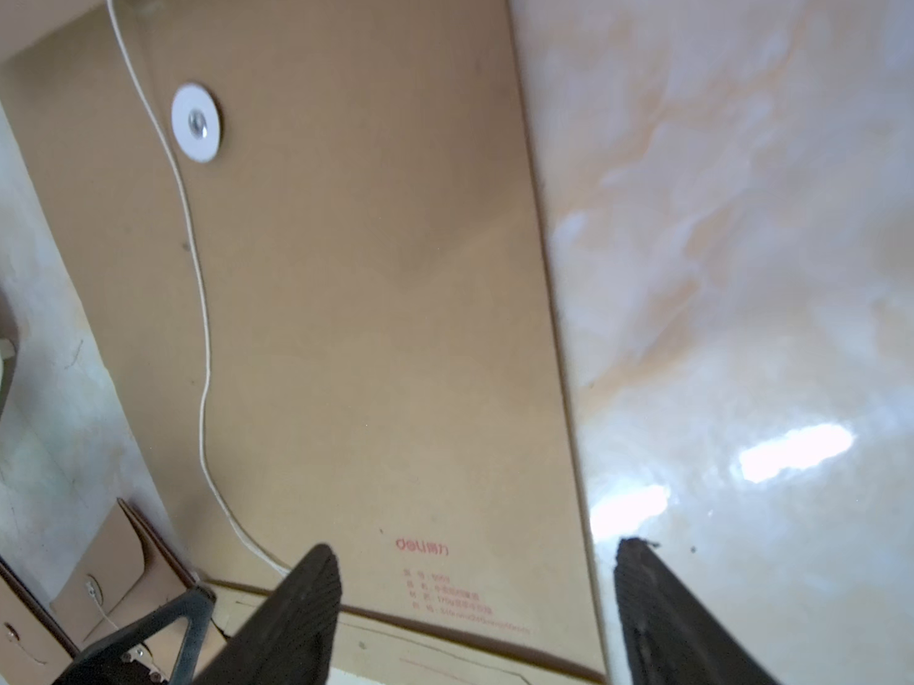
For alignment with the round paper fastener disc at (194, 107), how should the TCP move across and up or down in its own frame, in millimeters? To line the gripper up with the round paper fastener disc at (194, 107) in its own frame, it should move 104 millimeters to the left and 87 millimeters up.
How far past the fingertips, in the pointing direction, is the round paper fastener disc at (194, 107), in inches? Along where the gripper points, the separation between its tips and the round paper fastener disc at (194, 107) is 4.2 inches.
